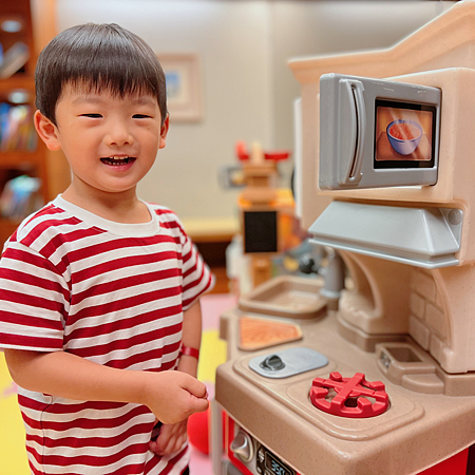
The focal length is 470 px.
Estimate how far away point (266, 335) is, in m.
0.917
